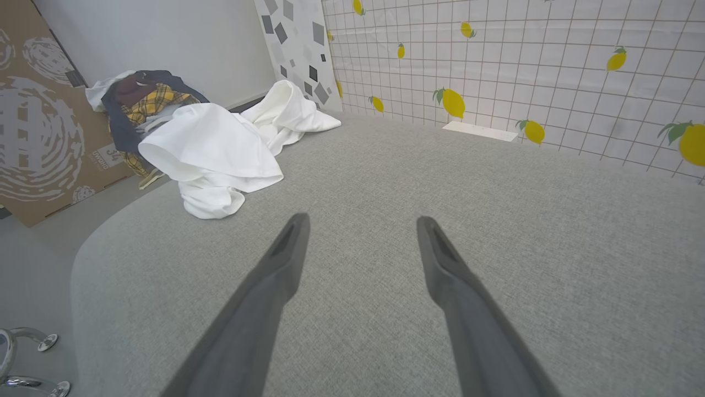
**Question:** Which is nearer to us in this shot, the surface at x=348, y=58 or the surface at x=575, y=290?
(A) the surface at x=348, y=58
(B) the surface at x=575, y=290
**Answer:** B

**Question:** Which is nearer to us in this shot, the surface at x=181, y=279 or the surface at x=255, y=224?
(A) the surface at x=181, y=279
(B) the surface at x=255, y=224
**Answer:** A

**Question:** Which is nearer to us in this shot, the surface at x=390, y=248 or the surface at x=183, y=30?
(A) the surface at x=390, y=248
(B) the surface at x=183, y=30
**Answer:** A

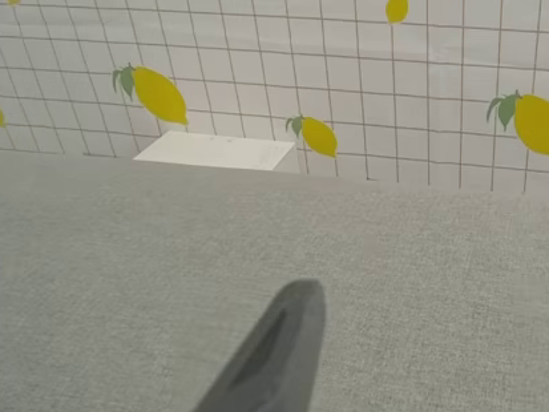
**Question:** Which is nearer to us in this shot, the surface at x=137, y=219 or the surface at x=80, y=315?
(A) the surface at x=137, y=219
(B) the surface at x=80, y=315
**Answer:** B

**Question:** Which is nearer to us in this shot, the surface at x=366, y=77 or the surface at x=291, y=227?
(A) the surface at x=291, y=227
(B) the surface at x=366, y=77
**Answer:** A

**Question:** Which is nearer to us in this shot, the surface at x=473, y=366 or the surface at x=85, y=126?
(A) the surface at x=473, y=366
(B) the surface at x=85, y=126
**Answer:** A

